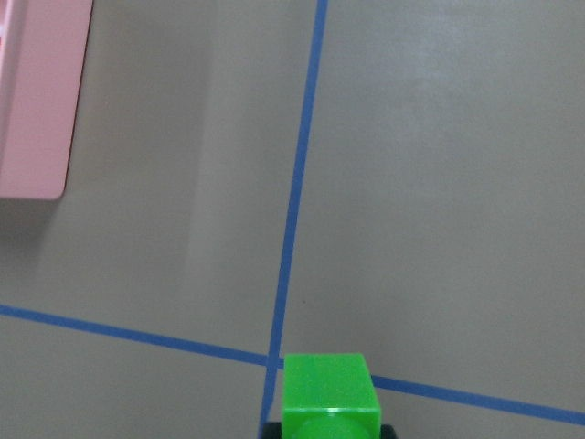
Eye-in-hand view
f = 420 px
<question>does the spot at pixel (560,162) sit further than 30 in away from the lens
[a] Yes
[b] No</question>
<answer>b</answer>
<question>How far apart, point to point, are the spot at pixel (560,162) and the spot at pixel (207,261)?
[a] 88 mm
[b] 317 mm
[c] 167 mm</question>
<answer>b</answer>
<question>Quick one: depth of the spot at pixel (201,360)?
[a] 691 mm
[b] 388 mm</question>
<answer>b</answer>
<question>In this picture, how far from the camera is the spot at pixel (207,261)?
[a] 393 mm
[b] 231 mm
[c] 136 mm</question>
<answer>a</answer>
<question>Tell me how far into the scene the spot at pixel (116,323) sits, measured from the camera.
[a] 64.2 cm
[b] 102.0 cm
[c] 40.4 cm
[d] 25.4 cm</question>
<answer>c</answer>
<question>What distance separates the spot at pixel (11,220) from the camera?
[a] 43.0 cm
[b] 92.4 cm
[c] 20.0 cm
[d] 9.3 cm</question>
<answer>a</answer>
